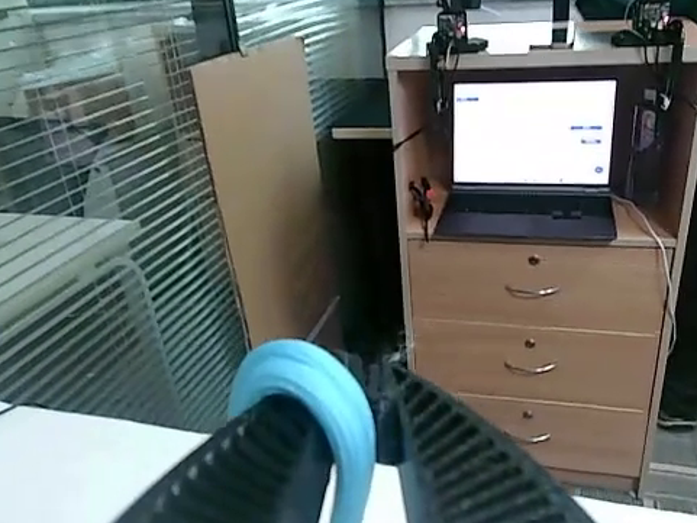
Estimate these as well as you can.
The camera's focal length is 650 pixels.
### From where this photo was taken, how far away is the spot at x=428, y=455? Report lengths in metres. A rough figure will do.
0.10 m.

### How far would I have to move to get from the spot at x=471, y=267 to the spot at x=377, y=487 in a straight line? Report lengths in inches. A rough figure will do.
35 in.

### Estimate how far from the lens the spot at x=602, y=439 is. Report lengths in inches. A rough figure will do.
60 in.

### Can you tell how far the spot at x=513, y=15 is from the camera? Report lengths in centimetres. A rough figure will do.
207 cm.

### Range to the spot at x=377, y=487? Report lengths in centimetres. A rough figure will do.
58 cm.

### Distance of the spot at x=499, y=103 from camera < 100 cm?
Nope.

